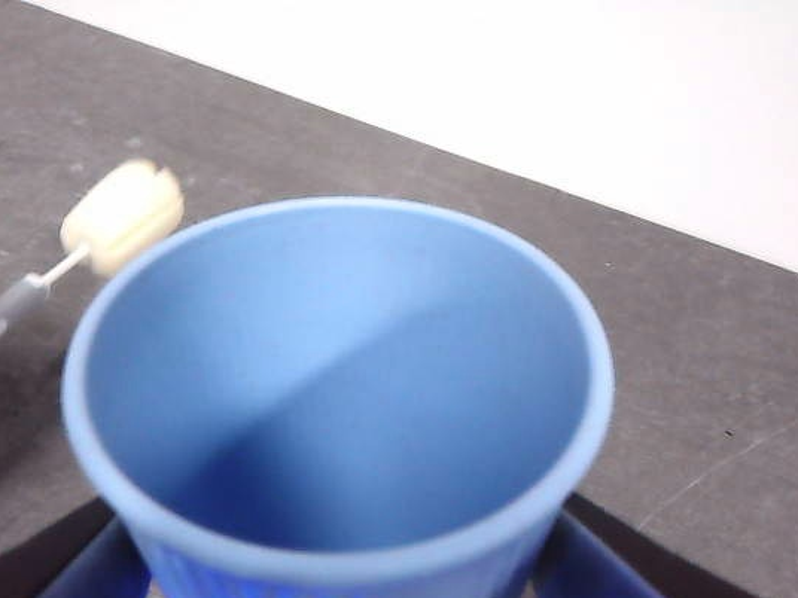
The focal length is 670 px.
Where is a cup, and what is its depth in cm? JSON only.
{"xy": [338, 432], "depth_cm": 14.6}
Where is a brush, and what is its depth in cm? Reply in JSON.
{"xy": [34, 290], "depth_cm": 38.9}
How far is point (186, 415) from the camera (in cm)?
12.2
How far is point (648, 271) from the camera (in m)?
0.67
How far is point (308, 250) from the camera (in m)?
0.12
